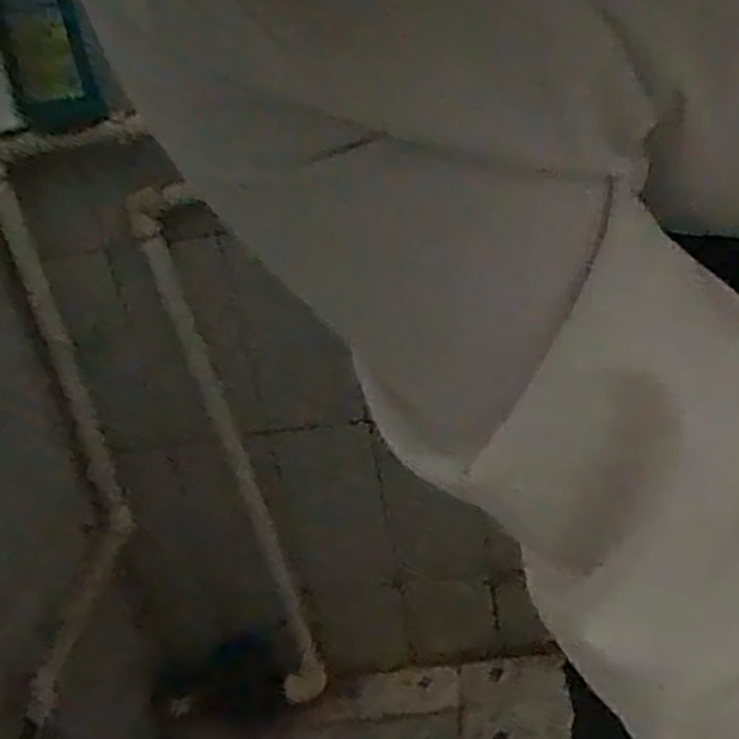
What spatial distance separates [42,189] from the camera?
2.840ft

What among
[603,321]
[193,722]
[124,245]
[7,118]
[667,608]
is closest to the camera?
[603,321]

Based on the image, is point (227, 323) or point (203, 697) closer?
point (227, 323)

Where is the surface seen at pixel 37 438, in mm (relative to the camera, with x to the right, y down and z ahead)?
(-342, 71, 896)

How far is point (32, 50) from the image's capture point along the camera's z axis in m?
0.836

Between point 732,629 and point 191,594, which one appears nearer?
point 732,629

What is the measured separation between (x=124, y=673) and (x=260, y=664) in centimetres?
25.8

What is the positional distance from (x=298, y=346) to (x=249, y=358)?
77mm

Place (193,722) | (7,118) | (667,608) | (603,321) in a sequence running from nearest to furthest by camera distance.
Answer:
(603,321) < (667,608) < (7,118) < (193,722)

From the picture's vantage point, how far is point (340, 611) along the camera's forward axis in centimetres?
119.1

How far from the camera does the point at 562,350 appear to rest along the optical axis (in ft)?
0.745

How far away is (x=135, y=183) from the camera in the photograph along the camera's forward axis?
926 millimetres

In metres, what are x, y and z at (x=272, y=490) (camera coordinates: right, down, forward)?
(-0.122, 0.152, 1.078)

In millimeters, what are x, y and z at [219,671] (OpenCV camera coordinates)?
(-213, 429, 1221)

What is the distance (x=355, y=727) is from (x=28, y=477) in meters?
0.559

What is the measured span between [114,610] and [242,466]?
23.4 cm

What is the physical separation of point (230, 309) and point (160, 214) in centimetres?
13.3

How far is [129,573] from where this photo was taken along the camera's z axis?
1.070m

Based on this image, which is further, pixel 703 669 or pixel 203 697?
pixel 203 697

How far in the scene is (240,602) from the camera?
1267mm

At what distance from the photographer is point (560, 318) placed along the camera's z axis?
0.227 metres

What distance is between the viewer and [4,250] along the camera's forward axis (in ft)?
2.997

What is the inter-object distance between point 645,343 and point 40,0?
0.786 meters
